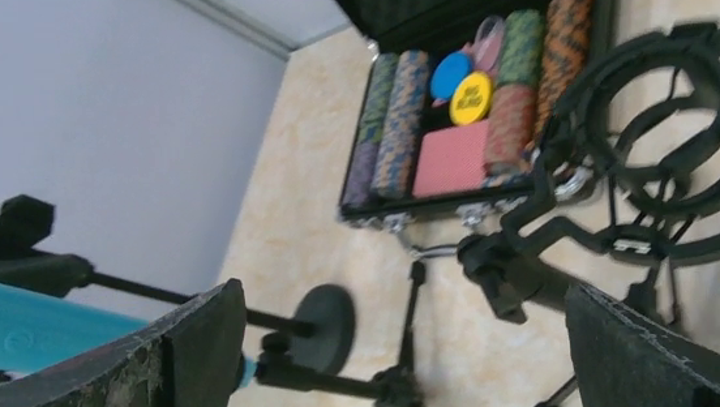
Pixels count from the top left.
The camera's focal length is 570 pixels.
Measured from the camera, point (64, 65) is 83.1 centimetres away.
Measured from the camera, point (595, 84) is 21.4 centimetres away.
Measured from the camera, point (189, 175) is 92.5 centimetres away.
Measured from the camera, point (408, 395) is 44.6 centimetres away.
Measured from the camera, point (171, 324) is 11.1 centimetres away.
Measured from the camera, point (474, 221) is 45.2 centimetres away.
